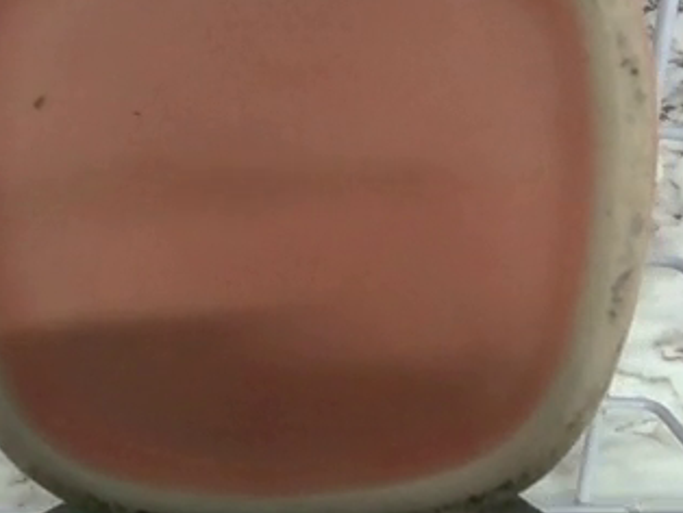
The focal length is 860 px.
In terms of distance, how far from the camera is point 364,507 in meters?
0.073

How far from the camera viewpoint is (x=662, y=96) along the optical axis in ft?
0.647

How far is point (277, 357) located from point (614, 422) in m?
0.175

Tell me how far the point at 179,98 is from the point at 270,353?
0.82 inches

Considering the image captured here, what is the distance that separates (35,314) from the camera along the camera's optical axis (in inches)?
2.58

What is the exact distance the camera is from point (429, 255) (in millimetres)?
65

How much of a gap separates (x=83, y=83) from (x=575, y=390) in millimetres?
45

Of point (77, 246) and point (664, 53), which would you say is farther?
point (664, 53)

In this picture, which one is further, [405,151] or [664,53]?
[664,53]

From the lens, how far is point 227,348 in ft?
0.220

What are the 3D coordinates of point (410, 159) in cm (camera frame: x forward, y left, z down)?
(6.2, -0.5, -0.7)

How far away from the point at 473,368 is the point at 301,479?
0.017 meters

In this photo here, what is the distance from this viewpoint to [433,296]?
0.066 m

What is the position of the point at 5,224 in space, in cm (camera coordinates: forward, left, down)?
(6.2, 2.5, -0.2)

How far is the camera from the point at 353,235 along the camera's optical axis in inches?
2.51

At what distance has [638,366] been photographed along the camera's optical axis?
8.54 inches

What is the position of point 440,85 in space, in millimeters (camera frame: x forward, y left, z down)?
(60, -7, -12)

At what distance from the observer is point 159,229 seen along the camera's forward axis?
0.063 m

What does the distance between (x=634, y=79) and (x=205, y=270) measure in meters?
0.034
